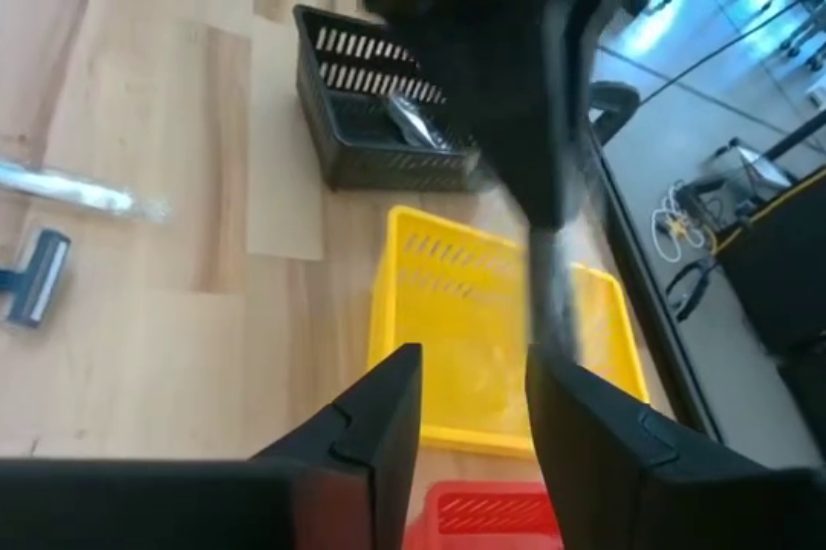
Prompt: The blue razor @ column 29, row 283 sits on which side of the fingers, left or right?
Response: Left for the blue razor @ column 29, row 283.

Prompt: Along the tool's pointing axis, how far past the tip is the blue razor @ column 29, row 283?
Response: Around 8.5 centimeters forward.

